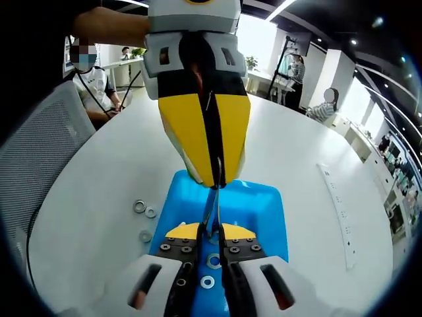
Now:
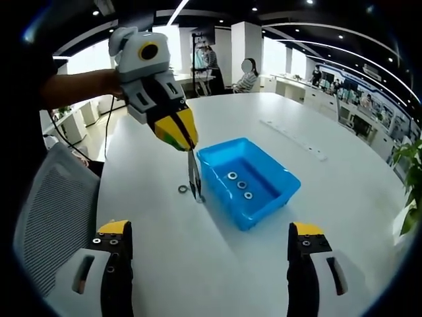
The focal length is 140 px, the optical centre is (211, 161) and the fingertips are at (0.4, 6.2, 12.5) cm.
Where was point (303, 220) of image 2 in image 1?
out of view
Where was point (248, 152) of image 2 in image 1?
[267, 211]
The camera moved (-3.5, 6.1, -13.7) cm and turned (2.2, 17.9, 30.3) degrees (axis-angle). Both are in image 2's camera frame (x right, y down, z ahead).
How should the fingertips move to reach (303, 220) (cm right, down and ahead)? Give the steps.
In image 1: out of view, so can't triangulate
Depth by eye ≈ 19.4 cm
Right of the camera ≈ 16.5 cm
Down from the camera ≈ 10.6 cm
Offset = (right, down, depth) - fingertips = (16.5, 10.6, 19.4) - (0.4, 6.2, 12.5) = (16.1, 4.4, 6.9) cm
Is that point where the fingertips would close? no
